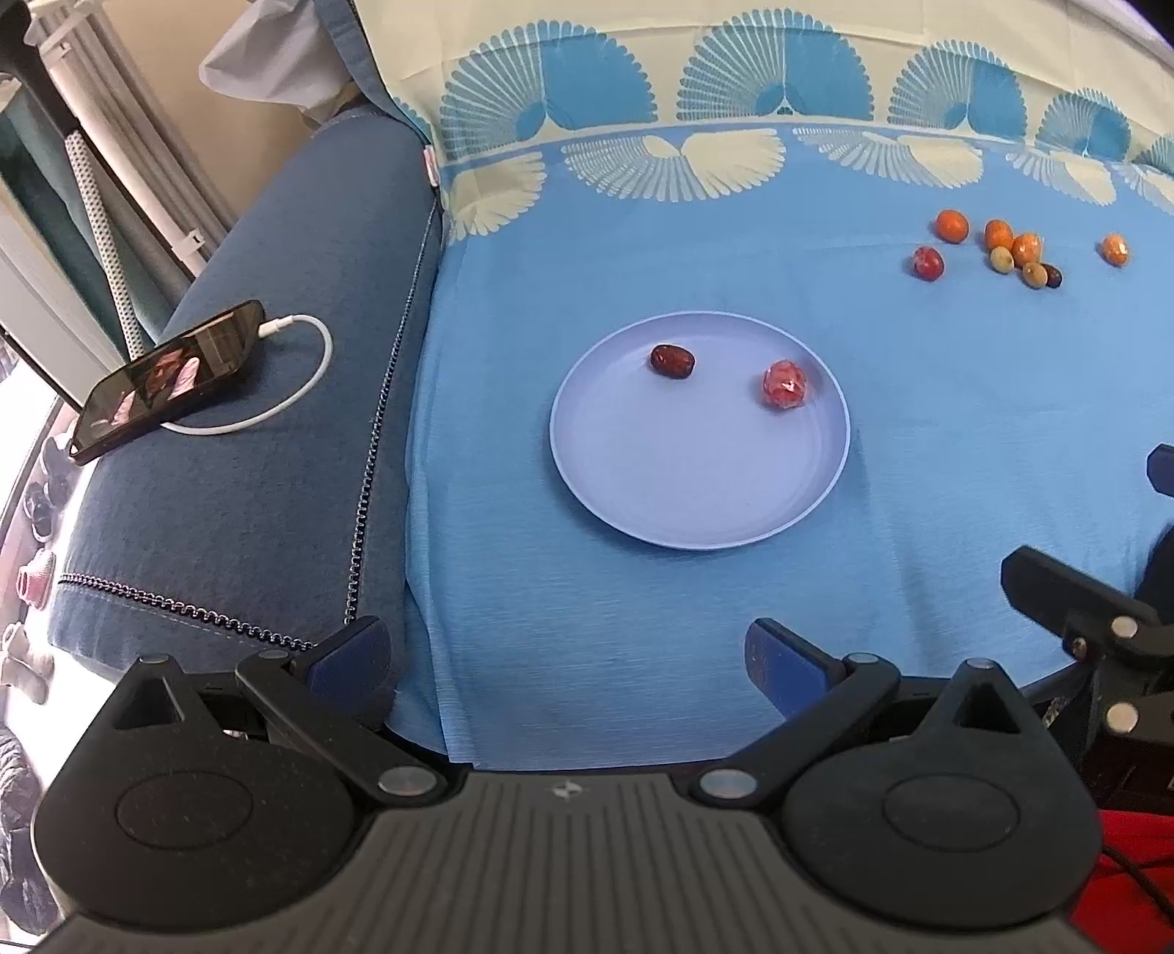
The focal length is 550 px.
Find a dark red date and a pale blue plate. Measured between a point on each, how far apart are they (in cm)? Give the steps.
Dark red date: pixel (670, 359), depth ≈ 37.9 cm
Pale blue plate: pixel (687, 465), depth ≈ 34.8 cm
Offset in the image plane ≈ 7.8 cm
Depth offset = 37.9 - 34.8 = 3.1 cm
Straight-line distance = √(offset in the image plane² + depth offset²) = √(7.8² + 3.1²) = 8.4 cm
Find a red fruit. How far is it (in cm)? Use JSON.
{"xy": [784, 385], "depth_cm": 33.7}
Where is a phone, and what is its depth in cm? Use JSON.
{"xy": [181, 376], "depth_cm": 25.9}
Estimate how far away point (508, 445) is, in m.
0.388
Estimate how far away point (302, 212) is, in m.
0.394
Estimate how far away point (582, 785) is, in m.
0.060
